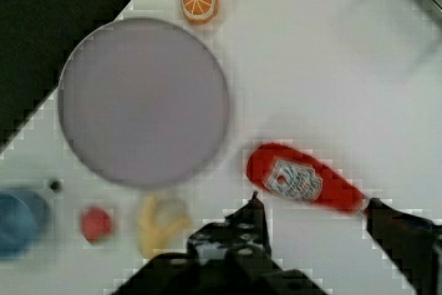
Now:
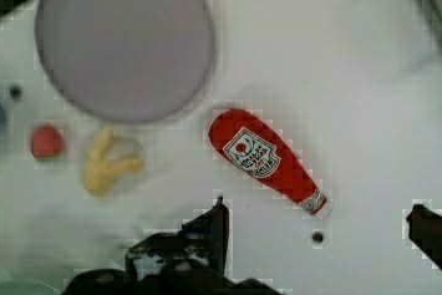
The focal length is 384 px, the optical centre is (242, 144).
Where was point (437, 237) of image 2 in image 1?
on the gripper
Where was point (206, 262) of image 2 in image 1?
on the gripper
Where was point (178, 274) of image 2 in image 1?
on the gripper
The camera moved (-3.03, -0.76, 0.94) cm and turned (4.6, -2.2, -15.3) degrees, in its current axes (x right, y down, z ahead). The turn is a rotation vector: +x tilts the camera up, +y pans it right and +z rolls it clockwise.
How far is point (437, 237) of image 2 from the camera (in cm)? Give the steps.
In image 1: it moves with the camera, so can't triangulate
Estimated depth ≈ 14.7 cm
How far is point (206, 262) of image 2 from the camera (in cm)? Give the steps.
In image 1: it moves with the camera, so can't triangulate
Estimated depth ≈ 11.0 cm
